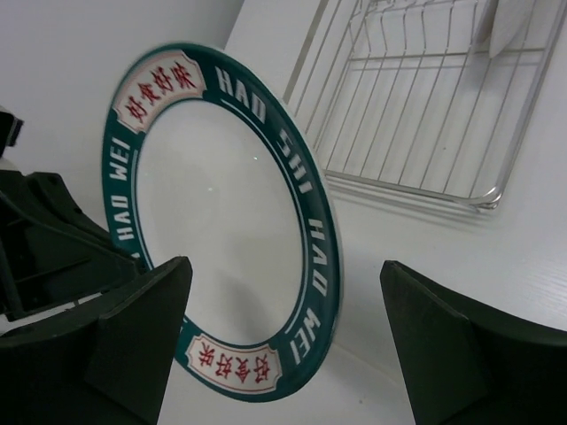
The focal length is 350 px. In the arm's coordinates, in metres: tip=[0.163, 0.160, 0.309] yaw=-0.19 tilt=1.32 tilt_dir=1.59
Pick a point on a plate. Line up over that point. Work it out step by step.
Plate: at (213, 181)
Where the gripper would land: (290, 269)
Gap right in the image: about -0.034 m
Gap up in the image: about 0.048 m
Image right, in the arm's axes = (cos(yaw), sin(yaw)) = (cos(-0.19), sin(-0.19)) = (0.982, -0.189)
Image up, in the arm's axes = (-sin(yaw), cos(yaw)) = (0.189, 0.982)
Move = gap right * image right + gap up * image up = -0.034 * (0.982, -0.189) + 0.048 * (0.189, 0.982) = (-0.024, 0.054) m
New position = tip + move = (0.163, 0.160) + (-0.024, 0.054) = (0.139, 0.214) m
Length of the move = sqrt((-0.024)^2 + 0.054^2) = 0.059 m
Lined up already (within 0.02 m)? 0.059 >= 0.02, so no
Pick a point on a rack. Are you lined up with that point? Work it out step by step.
Rack: at (404, 106)
Where the gripper would land: (290, 269)
Gap right in the image: about -0.025 m, ignoring height (the point only appears right of the landing spot because of the viewpoint)
Gap up in the image: about 0.304 m
Image right, in the arm's axes = (cos(yaw), sin(yaw)) = (cos(-0.19), sin(-0.19)) = (0.982, -0.189)
Image up, in the arm's axes = (-sin(yaw), cos(yaw)) = (0.189, 0.982)
Move = gap right * image right + gap up * image up = -0.025 * (0.982, -0.189) + 0.304 * (0.189, 0.982) = (0.033, 0.303) m
New position = tip + move = (0.163, 0.160) + (0.033, 0.303) = (0.196, 0.463) m
Length of the move = sqrt(0.033^2 + 0.303^2) = 0.305 m
Lined up (within 0.02 m)? 0.305 >= 0.02, so no
